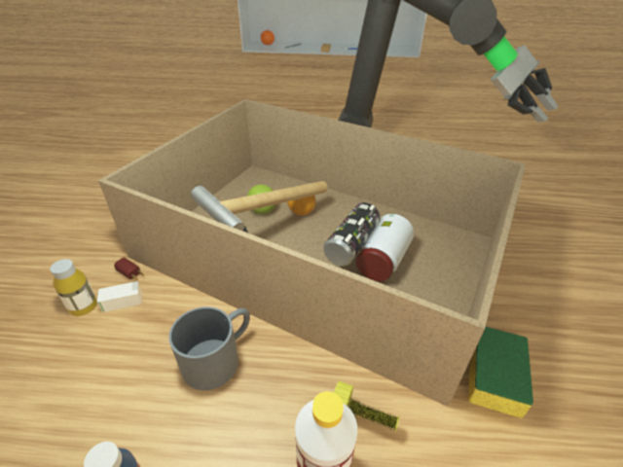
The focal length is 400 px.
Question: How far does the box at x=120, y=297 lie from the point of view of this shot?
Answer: 63.8 cm

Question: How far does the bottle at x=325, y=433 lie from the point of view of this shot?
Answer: 38.1 cm

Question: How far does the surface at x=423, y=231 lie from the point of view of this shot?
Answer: 81.2 cm

